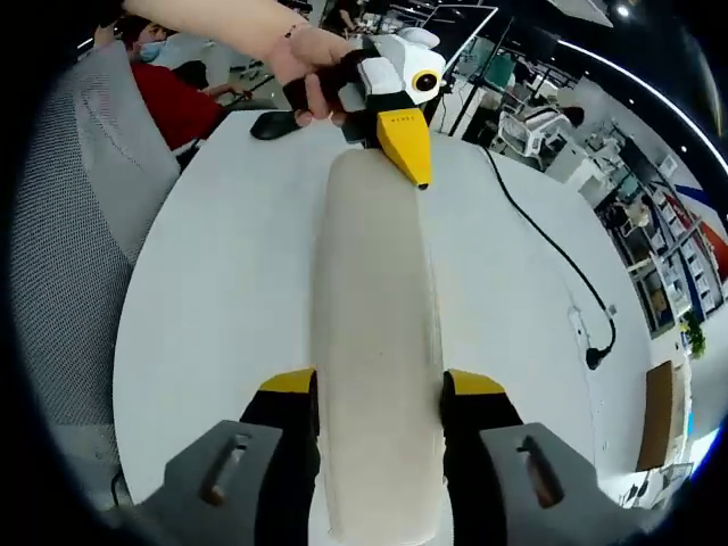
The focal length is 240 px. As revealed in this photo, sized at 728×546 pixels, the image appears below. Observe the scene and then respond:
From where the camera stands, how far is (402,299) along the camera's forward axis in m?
0.101

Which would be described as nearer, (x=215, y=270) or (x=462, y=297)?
(x=215, y=270)

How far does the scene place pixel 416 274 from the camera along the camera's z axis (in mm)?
104

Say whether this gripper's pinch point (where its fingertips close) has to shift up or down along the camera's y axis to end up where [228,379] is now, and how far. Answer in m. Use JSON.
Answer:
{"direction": "down", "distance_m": 0.033}

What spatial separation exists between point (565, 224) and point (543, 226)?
14.4 cm

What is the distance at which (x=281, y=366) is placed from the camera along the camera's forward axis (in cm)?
16.5

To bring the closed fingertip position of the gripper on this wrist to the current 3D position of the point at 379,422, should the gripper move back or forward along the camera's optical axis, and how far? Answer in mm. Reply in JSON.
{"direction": "back", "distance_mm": 41}

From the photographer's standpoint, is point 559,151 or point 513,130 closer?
point 513,130

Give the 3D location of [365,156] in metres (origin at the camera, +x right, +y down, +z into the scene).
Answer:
(-0.006, -0.062, 0.125)

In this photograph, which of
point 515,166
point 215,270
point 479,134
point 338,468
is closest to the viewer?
point 338,468

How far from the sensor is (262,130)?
31.0 cm

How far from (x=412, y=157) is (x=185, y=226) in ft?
0.817

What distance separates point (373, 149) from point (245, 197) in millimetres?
197

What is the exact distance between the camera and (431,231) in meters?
0.288

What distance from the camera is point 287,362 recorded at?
0.168m

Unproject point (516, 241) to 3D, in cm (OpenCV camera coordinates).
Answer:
(22.3, -4.0, 33.1)

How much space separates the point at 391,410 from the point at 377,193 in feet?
0.329

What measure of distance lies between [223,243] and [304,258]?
0.089 meters

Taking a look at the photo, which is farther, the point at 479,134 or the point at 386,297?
the point at 479,134

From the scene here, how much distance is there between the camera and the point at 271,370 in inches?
6.36

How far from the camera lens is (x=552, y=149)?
244.0cm

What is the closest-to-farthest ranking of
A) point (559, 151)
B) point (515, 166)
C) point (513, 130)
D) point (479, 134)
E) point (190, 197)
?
point (190, 197)
point (515, 166)
point (513, 130)
point (479, 134)
point (559, 151)

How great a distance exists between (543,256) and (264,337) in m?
0.412

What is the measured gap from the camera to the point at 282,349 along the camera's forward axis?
0.566ft

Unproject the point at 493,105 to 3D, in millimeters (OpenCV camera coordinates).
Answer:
(1195, -1646, 1822)

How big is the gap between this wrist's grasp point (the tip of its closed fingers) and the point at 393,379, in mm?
38

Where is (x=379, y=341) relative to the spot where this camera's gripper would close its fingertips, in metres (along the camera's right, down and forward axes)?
(-0.010, -0.025, -0.032)
